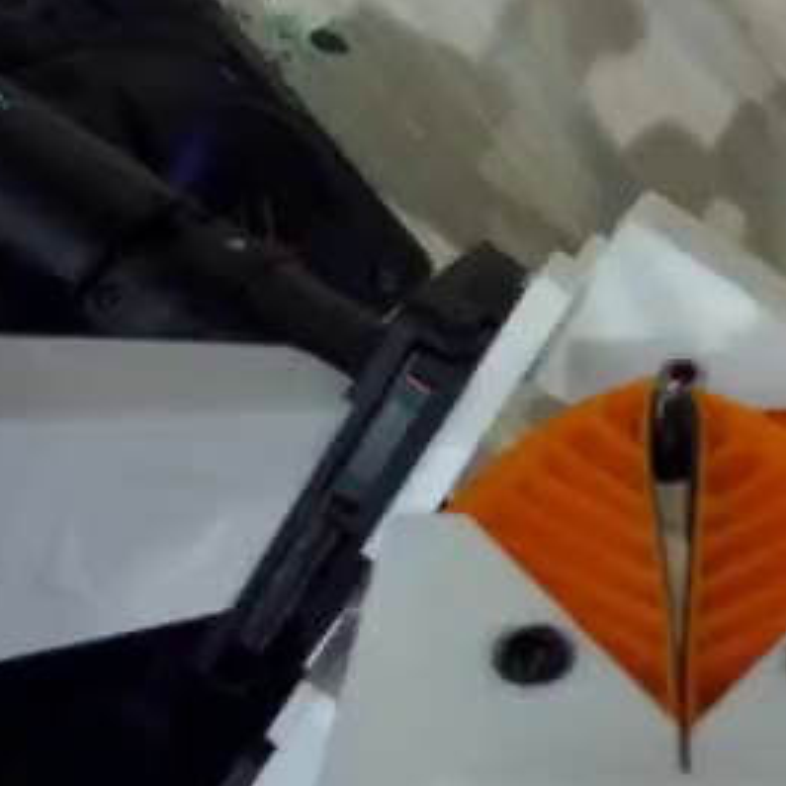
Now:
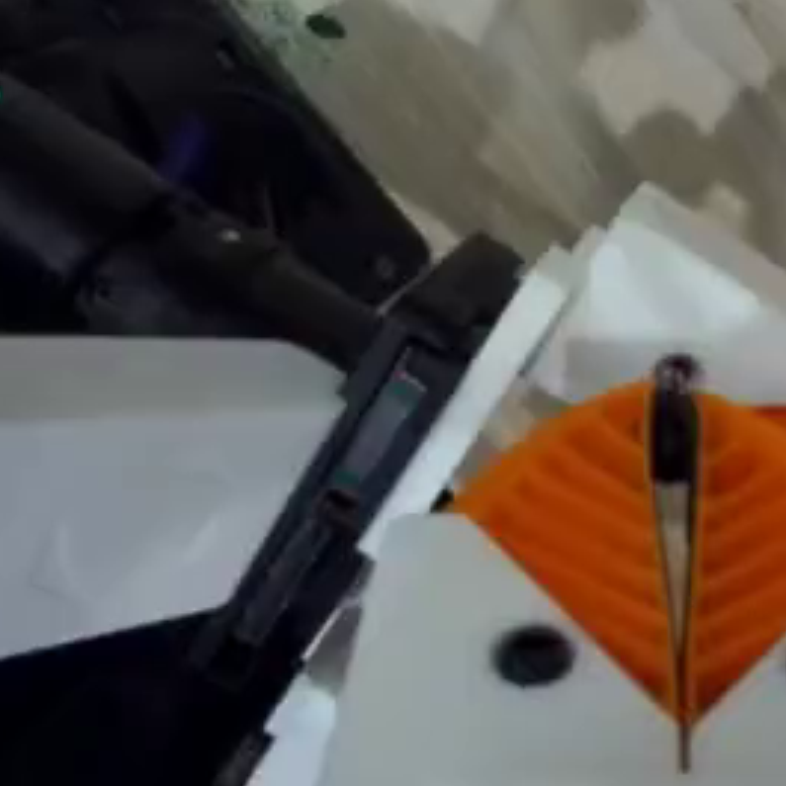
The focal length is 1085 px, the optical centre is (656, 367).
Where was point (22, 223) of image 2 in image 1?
[32, 238]
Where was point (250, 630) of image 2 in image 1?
[254, 635]
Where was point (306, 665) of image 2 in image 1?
[308, 674]
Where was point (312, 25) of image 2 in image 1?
[316, 40]
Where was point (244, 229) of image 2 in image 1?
[249, 238]
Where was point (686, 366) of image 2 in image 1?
[688, 372]
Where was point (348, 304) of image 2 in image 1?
[353, 311]
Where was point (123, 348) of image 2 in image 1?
[132, 360]
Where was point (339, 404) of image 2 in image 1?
[345, 407]
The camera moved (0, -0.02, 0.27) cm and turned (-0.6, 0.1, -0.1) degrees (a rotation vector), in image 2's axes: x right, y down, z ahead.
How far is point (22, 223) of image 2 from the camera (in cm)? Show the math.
Same point in image 1: (32, 238)
Lens distortion: small
With the camera's turn undone = (32, 238) rotated by (0.6, -0.1, 0.1) degrees = (29, 225)
Shift in x = 29 - 22 = 7 px, too small to triangulate
Estimated depth: about 21.1 cm
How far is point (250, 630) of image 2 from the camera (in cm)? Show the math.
Same point in image 1: (254, 635)
Lens distortion: small
With the camera's turn undone = (254, 635) rotated by (0.6, -0.1, 0.1) degrees = (252, 622)
Shift in y = 622 - 630 = -8 px, too small to triangulate
Estimated depth: about 22.9 cm
